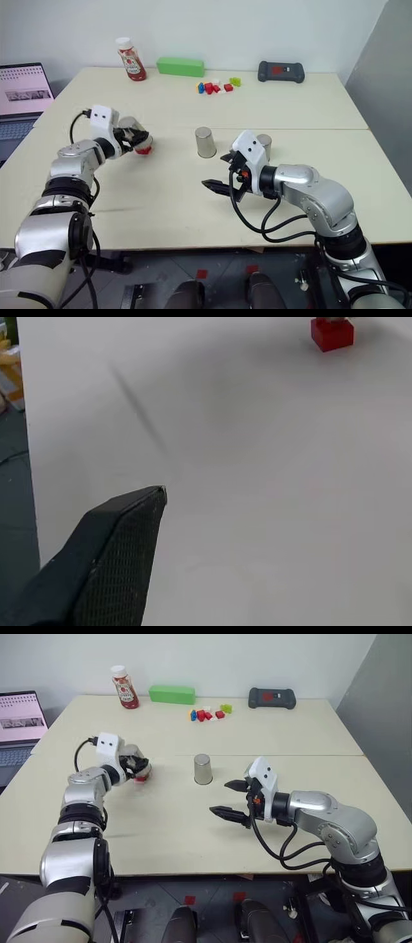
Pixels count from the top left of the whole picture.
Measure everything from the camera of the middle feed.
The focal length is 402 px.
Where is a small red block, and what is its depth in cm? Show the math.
Pixel: (332, 332)
Edges: (311, 334), (353, 334)
Apparent span = 353 - 311 = 42 px
Physical span ≈ 3.9 cm
Distance = focal length · physical span / apparent span = 402 · 3.9 / 42 = 37.3 cm
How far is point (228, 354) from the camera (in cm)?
38.2
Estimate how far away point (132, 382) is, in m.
0.373
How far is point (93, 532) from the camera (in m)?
0.071
